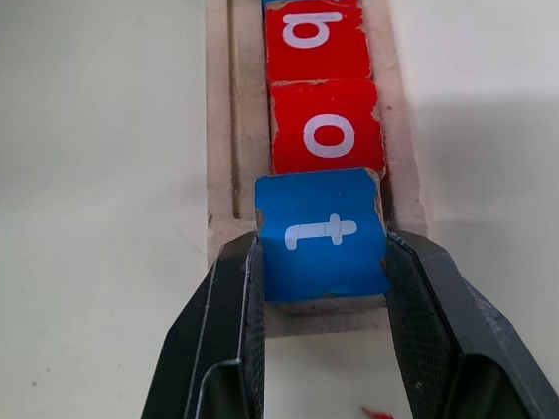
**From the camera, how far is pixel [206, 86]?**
126 mm.

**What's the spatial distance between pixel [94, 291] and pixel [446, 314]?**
95 mm.

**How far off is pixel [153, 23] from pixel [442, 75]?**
102 mm.

